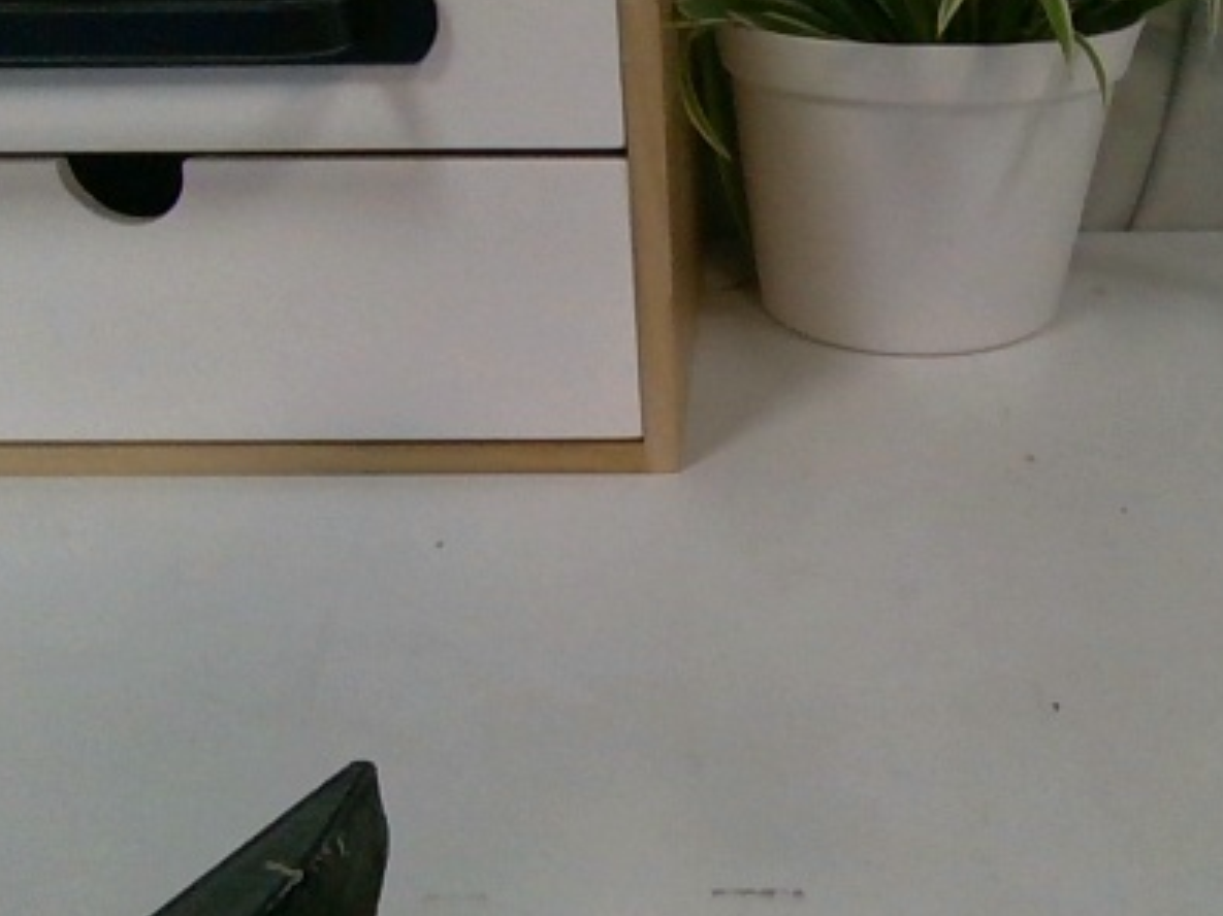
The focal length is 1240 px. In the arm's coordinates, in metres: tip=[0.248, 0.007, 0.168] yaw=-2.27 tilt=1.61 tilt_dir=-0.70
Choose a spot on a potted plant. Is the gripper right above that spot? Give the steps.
Potted plant: at (918, 230)
Where the gripper would land: below the image
Offset right in the image ≈ 0.052 m
Offset up in the image ≈ 0.418 m
Image right, in the arm's axes = (cos(yaw), sin(yaw)) = (cos(-2.27), sin(-2.27)) = (-0.644, -0.765)
Image up, in the arm's axes = (-sin(yaw), cos(yaw)) = (0.765, -0.644)
Move = offset right * image right + offset up * image up = 0.052 * (-0.644, -0.765) + 0.418 * (0.765, -0.644) = (0.286, -0.309) m
New position = tip + move = (0.248, 0.007) + (0.286, -0.309) = (0.534, -0.302) m
Distance to move = sqrt(0.286^2 + (-0.309)^2) = 0.421 m
Lined up (within 0.02 m)? 0.421 >= 0.02, so no
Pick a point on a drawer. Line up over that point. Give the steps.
Drawer: at (332, 298)
Where the gripper would land: below the image
Offset right in the image ≈ -0.153 m
Offset up in the image ≈ 0.317 m
Image right, in the arm's axes = (cos(yaw), sin(yaw)) = (cos(-2.27), sin(-2.27)) = (-0.644, -0.765)
Image up, in the arm's axes = (-sin(yaw), cos(yaw)) = (0.765, -0.644)
Move = offset right * image right + offset up * image up = -0.153 * (-0.644, -0.765) + 0.317 * (0.765, -0.644) = (0.341, -0.087) m
New position = tip + move = (0.248, 0.007) + (0.341, -0.087) = (0.589, -0.080) m
Distance to move = sqrt(0.341^2 + (-0.087)^2) = 0.352 m
Lined up already (within 0.02 m)? 0.352 >= 0.02, so no
